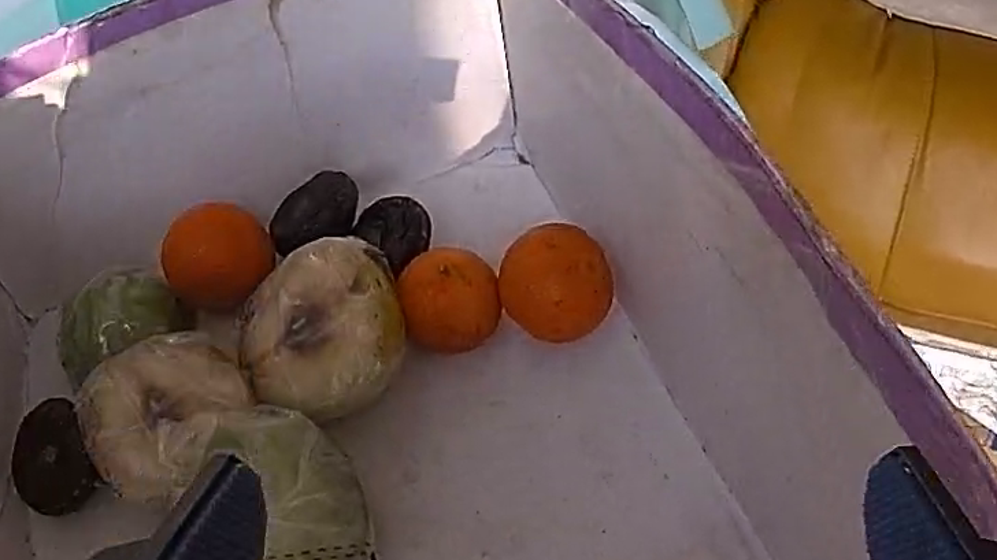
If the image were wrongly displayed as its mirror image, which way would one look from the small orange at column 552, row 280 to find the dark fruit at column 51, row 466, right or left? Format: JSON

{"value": "right"}

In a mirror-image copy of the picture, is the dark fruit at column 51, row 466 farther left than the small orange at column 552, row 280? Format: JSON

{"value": "no"}

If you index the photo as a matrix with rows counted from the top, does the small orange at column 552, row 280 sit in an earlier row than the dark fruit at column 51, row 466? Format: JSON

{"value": "yes"}

